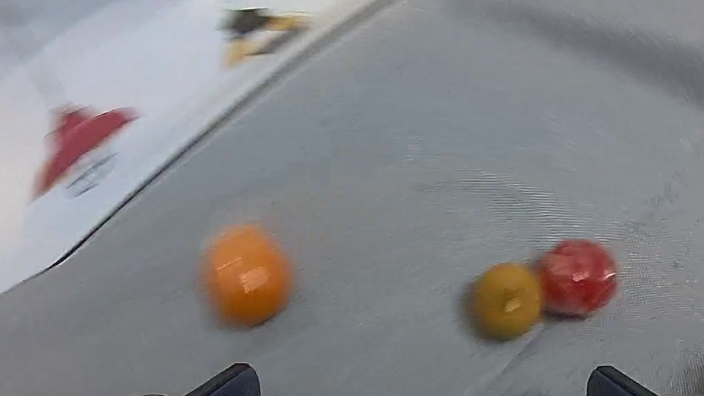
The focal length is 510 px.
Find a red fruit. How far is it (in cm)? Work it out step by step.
Position in the image: (577, 277)
Endpoints: (569, 239), (586, 315)
Size in the image = sqrt((586 - 569)^2 + (315 - 239)^2) = 78 px
True size: about 2.9 cm
Depth = focal length * true size / size in the image = 510 * 2.9 / 78 = 19.0 cm
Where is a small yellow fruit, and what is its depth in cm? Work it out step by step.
Position in the image: (506, 300)
Endpoints: (504, 263), (504, 341)
Size in the image = 341 - 263 = 78 px
True size: about 2.8 cm
Depth = focal length * true size / size in the image = 510 * 2.8 / 78 = 18.3 cm
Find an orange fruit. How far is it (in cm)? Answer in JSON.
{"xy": [245, 274], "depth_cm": 18.0}
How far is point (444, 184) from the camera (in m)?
0.223
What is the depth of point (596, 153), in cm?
22.5
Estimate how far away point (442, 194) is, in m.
0.220
